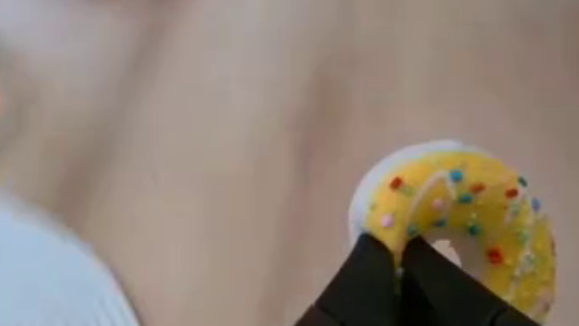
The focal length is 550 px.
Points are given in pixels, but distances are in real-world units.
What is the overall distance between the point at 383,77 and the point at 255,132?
0.07 metres

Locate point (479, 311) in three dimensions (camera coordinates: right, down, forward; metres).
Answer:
(0.025, 0.020, 0.071)

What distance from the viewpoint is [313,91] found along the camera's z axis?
0.26 m

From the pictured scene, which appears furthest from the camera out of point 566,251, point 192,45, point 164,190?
point 192,45

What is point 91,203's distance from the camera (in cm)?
27.6

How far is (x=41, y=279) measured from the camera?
0.26 meters

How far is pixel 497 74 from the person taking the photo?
0.750ft

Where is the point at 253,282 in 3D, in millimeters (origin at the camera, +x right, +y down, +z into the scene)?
(-14, 47, 219)

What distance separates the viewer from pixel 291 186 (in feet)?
0.78

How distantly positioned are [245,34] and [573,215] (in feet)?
0.63

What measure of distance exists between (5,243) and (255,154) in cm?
13.0

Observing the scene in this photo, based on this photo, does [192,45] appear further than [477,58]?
Yes

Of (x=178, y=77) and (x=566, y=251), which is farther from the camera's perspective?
(x=178, y=77)

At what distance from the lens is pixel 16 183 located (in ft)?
1.00

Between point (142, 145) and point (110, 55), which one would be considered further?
point (110, 55)

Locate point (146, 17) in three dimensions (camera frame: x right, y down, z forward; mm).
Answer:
(-86, -88, 347)

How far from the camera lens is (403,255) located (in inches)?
3.73

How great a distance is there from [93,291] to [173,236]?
40mm

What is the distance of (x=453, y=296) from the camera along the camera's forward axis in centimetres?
7.6

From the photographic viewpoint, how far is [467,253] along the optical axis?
0.366 ft

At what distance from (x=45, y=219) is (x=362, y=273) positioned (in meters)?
0.23

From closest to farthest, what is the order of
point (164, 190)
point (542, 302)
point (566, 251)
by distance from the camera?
point (542, 302)
point (566, 251)
point (164, 190)

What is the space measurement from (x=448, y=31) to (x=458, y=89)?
0.04 metres
